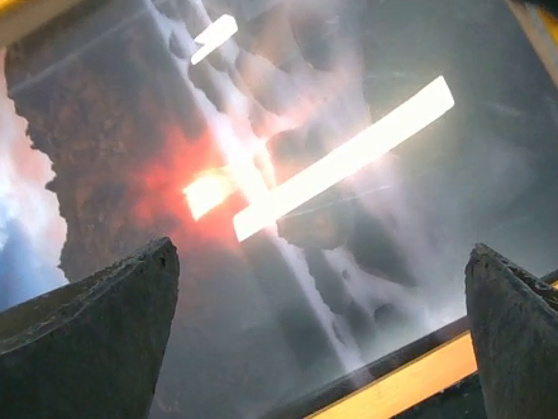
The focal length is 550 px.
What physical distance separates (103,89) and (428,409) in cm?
30.1

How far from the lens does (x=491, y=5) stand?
0.314m

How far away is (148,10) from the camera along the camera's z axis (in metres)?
0.345

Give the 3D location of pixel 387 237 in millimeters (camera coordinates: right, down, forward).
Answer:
(66, 17, 324)

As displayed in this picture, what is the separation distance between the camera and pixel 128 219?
1.137ft

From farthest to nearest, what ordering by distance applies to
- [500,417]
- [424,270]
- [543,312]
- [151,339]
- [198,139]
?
[198,139]
[424,270]
[151,339]
[500,417]
[543,312]

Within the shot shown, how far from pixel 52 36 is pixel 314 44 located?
0.536ft

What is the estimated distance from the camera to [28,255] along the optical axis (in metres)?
0.354

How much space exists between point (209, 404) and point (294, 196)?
0.133 m

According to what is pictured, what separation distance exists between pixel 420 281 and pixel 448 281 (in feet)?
0.053

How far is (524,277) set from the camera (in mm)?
110

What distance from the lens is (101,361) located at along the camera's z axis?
107 mm

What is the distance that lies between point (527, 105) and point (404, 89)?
0.246 ft

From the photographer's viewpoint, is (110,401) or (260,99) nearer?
(110,401)

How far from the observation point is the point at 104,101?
348 mm

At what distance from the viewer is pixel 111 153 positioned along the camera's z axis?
1.141 ft

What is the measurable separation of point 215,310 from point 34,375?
254 millimetres

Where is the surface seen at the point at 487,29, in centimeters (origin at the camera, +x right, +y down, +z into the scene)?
(12.7, -11.0, 31.6)

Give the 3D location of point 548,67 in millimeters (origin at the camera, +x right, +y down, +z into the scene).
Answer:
(161, -84, 306)

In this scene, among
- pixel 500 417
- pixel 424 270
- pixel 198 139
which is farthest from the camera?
pixel 198 139

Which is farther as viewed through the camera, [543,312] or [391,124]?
[391,124]

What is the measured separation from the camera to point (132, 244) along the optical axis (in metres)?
0.346

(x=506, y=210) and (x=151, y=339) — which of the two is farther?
(x=506, y=210)
